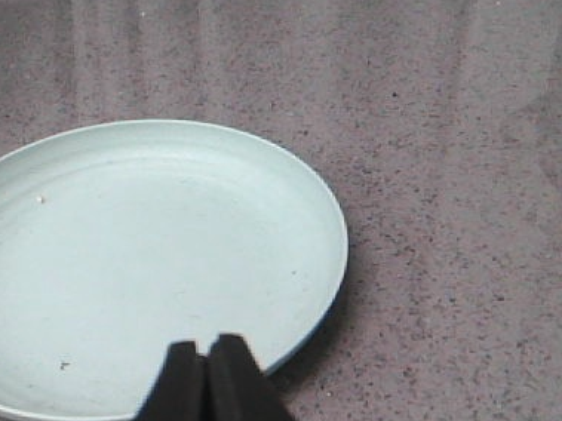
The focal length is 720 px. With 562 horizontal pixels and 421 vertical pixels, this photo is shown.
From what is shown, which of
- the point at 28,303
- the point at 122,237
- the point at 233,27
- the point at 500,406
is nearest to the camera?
the point at 500,406

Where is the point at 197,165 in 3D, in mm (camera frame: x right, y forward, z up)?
(-46, 399, 25)

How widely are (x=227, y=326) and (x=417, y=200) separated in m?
0.13

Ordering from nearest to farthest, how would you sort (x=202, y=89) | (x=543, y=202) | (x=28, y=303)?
(x=28, y=303) < (x=543, y=202) < (x=202, y=89)

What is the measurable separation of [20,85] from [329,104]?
0.22 meters

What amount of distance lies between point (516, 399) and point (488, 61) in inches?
11.22

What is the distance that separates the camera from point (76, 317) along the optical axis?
1.039 ft

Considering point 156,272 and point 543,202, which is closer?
point 156,272

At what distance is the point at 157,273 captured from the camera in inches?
13.34

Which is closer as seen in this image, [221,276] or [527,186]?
[221,276]

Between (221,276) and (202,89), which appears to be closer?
(221,276)

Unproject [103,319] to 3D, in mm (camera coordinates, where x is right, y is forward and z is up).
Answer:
(-78, 316, -48)

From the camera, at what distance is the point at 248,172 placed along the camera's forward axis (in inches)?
15.32

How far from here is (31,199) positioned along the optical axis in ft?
1.24

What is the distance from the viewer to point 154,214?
37.3 centimetres

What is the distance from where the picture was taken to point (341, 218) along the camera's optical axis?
334mm

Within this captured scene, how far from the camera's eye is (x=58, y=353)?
30.1 cm

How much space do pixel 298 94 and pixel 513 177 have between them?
0.15 meters

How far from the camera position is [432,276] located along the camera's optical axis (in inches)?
13.50

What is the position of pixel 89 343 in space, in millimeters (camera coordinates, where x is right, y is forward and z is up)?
(-82, 305, -57)

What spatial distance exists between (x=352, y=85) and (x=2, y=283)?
0.864 feet

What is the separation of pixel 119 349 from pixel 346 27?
0.34 metres

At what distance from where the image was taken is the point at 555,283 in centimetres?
33.9
